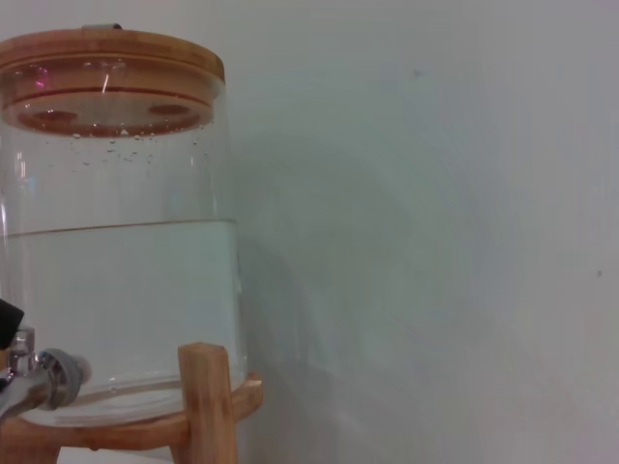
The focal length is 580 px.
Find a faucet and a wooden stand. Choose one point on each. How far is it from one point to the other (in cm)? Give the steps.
Faucet: at (44, 381), depth: about 31.8 cm
Wooden stand: at (198, 434), depth: about 32.8 cm
Difference in the image plane: about 8.7 cm
Depth difference = 32.8 - 31.8 = 1.0 cm
Distance = sqrt(difference in the image plane^2 + depth difference^2) = sqrt(8.7^2 + 1.0^2) = 8.8 cm
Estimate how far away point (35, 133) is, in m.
0.342
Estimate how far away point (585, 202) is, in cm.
37.9
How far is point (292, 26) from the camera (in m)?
0.479
